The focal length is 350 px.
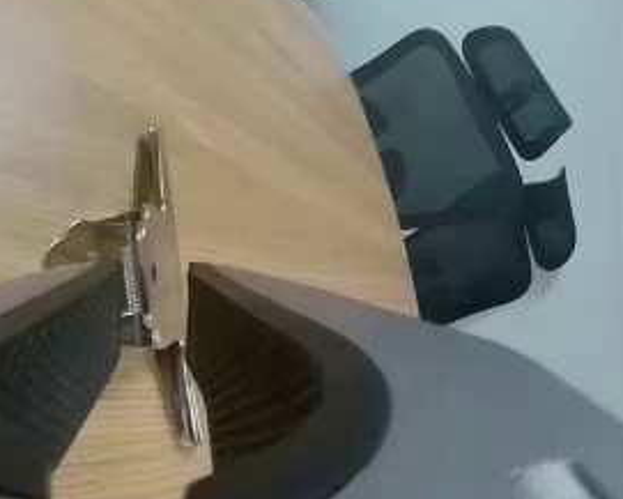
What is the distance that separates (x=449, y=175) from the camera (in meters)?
0.739

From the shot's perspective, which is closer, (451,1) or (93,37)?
(93,37)

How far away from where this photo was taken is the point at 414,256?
89.6 cm

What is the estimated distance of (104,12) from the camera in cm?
14.4

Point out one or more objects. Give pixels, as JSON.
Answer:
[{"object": "clip", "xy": [152, 215]}]

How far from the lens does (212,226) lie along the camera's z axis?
19.8 cm

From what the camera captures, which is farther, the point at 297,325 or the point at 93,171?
the point at 93,171

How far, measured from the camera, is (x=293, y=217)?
0.294m

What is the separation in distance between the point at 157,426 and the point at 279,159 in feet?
0.726

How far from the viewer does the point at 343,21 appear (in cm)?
135.4

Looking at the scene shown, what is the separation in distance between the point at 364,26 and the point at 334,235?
132.5 centimetres

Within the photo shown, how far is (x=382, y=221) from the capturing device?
55.0 cm

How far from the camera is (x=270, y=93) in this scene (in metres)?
0.323

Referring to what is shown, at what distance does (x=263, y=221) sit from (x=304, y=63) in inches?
12.70

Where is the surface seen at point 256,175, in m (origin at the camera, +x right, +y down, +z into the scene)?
(-0.039, -0.053, 0.256)

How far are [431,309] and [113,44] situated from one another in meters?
0.973

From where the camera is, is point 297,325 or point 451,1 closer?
point 297,325

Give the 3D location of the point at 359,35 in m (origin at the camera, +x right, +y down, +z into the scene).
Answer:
(0.261, -0.849, 1.326)
